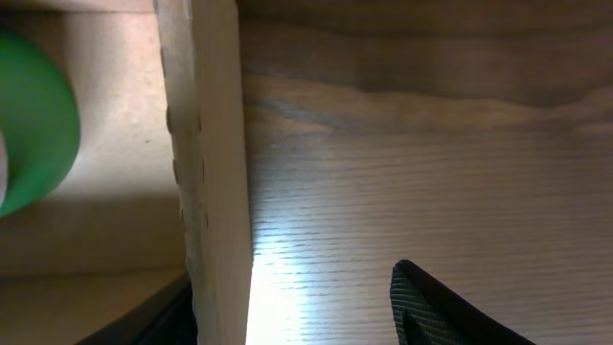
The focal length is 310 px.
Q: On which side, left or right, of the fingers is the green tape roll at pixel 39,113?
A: Left
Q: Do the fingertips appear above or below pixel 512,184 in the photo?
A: Below
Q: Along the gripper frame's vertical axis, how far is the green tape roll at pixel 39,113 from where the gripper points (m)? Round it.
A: Up by 0.04 meters
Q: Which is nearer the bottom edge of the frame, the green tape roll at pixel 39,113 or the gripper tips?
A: The gripper tips
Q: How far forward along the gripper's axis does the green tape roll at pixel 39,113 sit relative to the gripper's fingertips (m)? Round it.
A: 0.04 meters
